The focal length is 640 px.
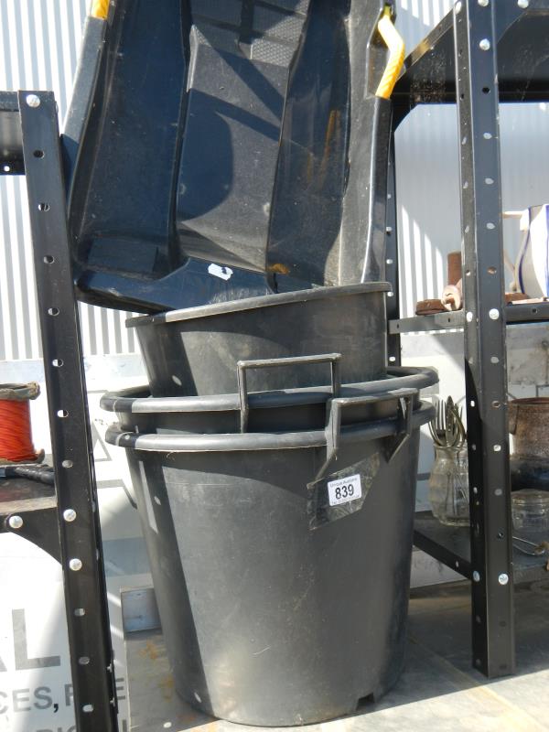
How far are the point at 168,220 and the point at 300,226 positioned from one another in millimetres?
327

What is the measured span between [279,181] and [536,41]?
2.29 feet

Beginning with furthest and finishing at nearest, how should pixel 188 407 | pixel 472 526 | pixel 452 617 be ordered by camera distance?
pixel 452 617 > pixel 472 526 > pixel 188 407

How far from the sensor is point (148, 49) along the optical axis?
1.51 m

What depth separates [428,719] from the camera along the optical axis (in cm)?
120

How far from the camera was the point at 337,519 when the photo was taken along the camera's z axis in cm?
114

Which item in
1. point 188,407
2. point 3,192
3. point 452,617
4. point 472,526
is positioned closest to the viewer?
point 188,407

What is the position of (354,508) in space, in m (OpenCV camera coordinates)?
(0.14, 0.26, 1.16)

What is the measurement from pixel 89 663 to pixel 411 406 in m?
0.74

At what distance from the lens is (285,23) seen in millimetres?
1615

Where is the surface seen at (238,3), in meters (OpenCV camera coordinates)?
(-0.09, -0.90, 1.59)

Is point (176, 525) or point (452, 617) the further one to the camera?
point (452, 617)

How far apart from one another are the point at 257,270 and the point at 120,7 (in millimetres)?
672

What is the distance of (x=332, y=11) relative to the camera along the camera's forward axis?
1.65 meters

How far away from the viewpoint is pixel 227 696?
1.21 m

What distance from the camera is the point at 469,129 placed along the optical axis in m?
1.28

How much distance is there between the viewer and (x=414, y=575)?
2135 millimetres

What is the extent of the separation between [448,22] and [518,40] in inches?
12.0

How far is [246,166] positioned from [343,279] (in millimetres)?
360

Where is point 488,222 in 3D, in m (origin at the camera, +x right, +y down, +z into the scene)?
(0.43, -0.29, 1.28)

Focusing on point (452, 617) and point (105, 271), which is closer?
point (105, 271)

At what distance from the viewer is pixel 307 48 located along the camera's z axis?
1636mm
